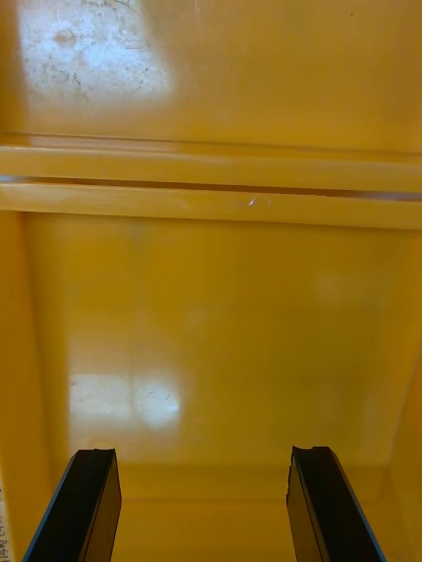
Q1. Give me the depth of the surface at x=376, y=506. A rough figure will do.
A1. about 35 centimetres

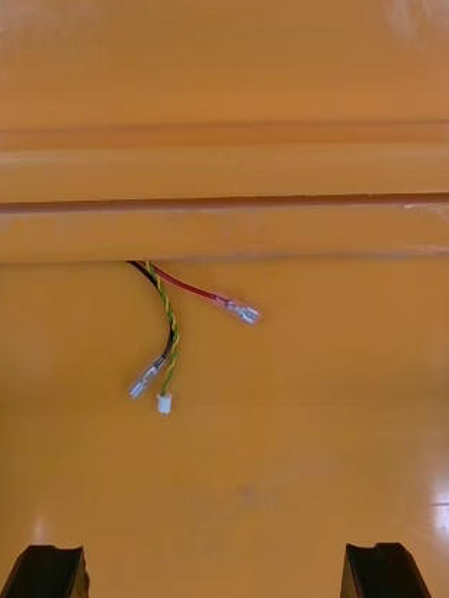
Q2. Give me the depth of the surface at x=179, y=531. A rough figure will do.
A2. about 28 centimetres

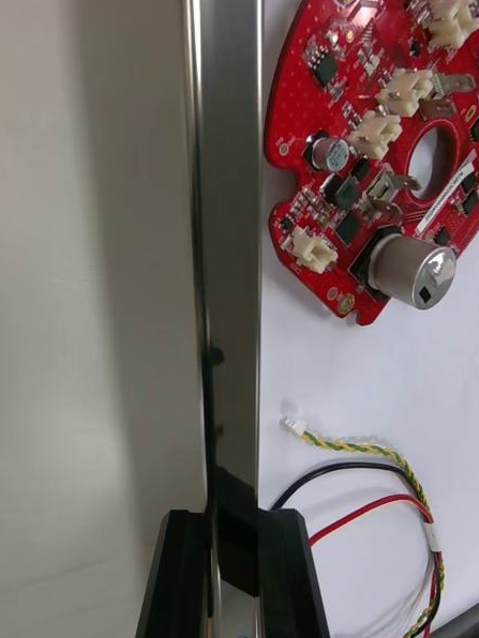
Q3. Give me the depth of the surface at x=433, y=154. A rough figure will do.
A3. about 14 centimetres

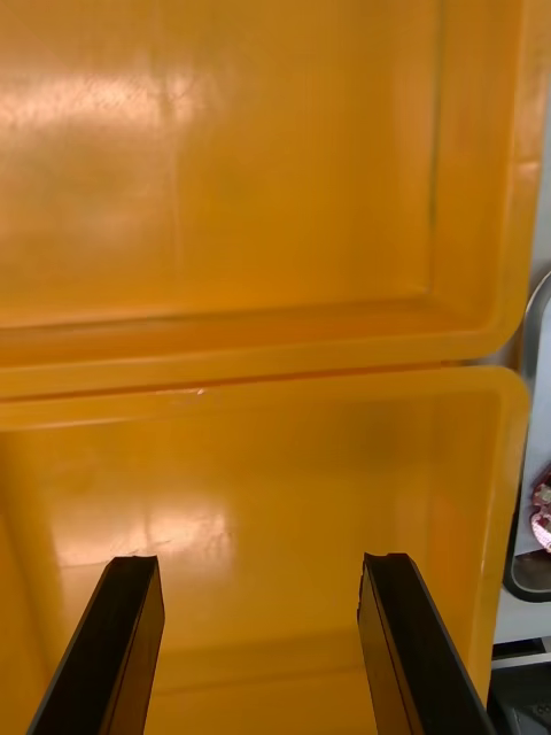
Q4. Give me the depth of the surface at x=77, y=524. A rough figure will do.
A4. about 31 centimetres

